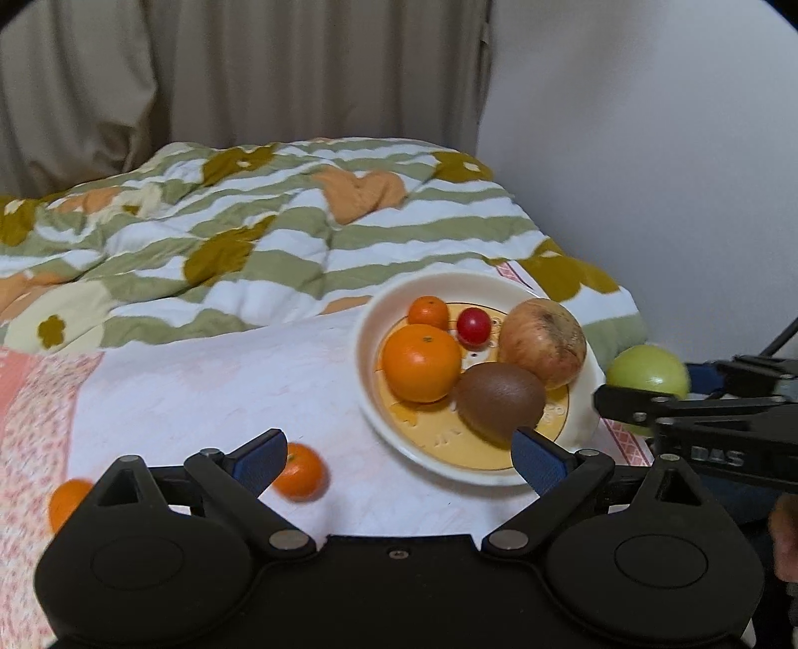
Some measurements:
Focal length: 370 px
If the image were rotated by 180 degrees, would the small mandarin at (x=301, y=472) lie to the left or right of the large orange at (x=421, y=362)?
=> right
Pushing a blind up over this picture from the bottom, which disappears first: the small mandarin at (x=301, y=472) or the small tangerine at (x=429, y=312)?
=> the small mandarin
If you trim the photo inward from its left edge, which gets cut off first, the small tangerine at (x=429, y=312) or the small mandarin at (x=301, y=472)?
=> the small mandarin
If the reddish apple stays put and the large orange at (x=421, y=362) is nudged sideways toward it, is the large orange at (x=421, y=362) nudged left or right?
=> right
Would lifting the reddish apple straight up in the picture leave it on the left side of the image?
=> no
